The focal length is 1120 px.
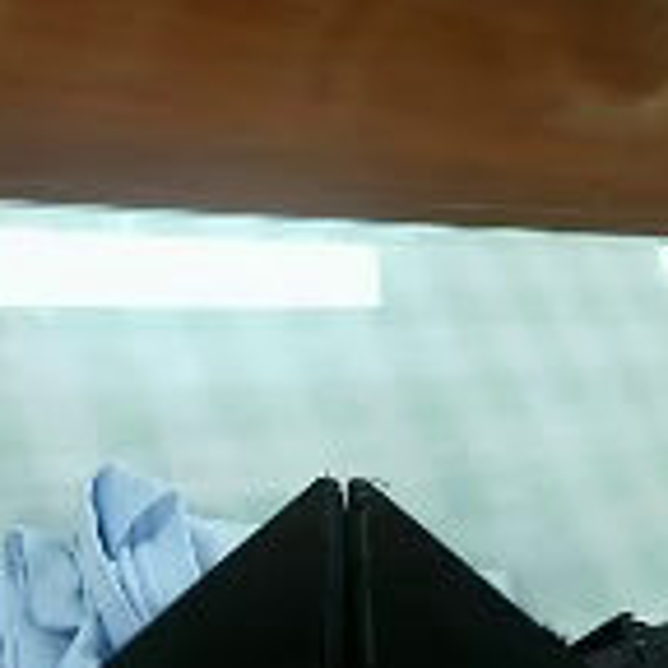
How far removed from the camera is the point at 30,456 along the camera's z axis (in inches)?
24.03

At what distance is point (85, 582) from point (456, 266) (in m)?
0.424

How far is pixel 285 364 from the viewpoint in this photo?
742 millimetres

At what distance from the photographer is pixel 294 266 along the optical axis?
797 millimetres

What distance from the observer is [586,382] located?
0.896 meters

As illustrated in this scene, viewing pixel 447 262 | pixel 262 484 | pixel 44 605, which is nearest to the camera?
pixel 44 605

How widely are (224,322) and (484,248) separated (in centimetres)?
28.1

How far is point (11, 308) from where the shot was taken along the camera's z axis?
2.157 feet

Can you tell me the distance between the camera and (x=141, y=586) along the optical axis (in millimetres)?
601

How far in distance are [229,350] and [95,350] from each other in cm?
9.2

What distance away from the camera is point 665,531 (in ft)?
2.770

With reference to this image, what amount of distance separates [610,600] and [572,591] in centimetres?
3.3

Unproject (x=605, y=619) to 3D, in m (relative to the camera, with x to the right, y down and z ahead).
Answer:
(0.187, 0.197, 0.762)

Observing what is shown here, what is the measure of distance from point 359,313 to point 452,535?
0.576 feet

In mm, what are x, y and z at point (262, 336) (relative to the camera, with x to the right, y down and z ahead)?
(-48, 2, 745)

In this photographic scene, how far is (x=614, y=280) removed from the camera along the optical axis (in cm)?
99.6

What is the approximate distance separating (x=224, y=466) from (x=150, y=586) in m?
0.095

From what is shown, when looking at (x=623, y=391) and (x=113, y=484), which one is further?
(x=623, y=391)

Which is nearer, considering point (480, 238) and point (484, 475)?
point (484, 475)

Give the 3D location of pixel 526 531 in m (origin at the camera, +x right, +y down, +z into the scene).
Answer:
(0.134, 0.137, 0.770)

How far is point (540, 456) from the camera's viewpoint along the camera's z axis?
0.819 m

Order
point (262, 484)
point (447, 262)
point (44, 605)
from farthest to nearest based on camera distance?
point (447, 262) > point (262, 484) > point (44, 605)

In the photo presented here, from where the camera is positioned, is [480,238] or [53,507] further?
[480,238]
